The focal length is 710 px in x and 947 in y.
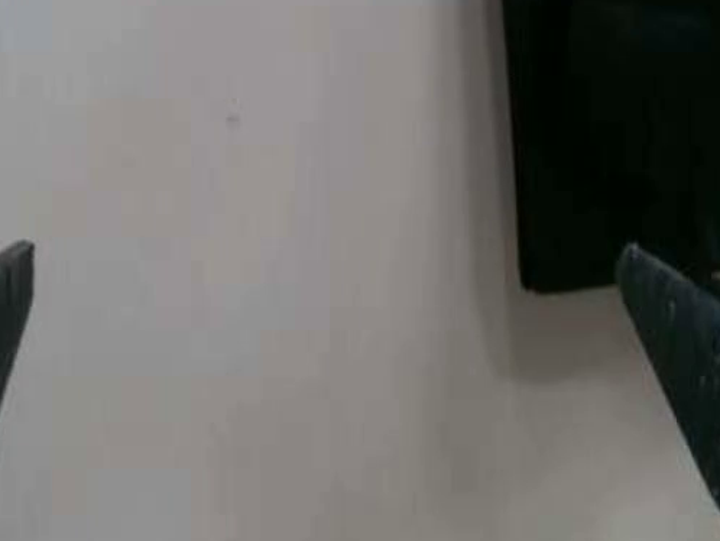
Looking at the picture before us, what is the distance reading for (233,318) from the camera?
48.9 centimetres

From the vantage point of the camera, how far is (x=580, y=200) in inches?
17.18

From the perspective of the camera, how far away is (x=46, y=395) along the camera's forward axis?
19.58 inches

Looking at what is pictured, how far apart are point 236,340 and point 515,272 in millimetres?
192

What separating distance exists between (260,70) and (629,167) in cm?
23.1

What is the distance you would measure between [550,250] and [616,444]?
0.128 m

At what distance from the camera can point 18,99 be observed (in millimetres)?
469

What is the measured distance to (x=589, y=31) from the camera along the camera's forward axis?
42.5 centimetres

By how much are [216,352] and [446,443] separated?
6.55 inches

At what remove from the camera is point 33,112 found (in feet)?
1.542

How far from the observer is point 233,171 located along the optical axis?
476 millimetres

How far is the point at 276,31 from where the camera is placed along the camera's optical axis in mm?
463

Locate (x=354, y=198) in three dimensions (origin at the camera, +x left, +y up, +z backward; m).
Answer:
(0.005, 0.036, -0.478)

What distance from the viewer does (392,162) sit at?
0.475 metres

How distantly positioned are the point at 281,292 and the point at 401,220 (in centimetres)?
9.0

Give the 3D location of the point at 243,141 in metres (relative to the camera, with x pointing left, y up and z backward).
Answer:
(0.080, 0.066, -0.473)

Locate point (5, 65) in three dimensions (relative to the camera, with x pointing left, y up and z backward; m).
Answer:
(0.250, 0.109, -0.466)

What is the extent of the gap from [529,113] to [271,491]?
260 millimetres
